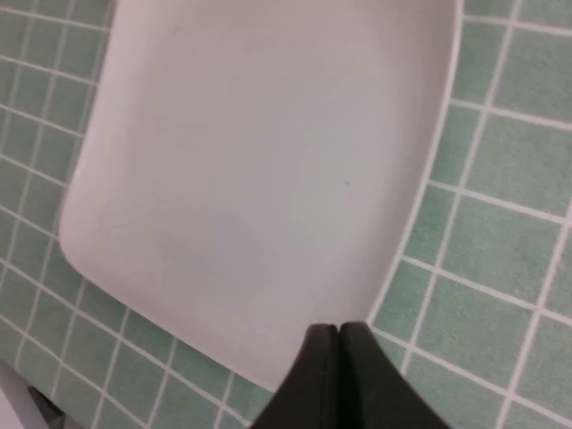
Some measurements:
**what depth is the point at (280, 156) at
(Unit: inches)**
approximately 12.6 in

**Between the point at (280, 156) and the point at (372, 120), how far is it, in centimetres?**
approximately 6.1 cm

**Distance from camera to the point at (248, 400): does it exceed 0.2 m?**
yes

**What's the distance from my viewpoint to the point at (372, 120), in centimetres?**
approximately 28.7 cm

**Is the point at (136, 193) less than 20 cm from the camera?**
no

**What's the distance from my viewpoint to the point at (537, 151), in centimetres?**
approximately 24.4 cm

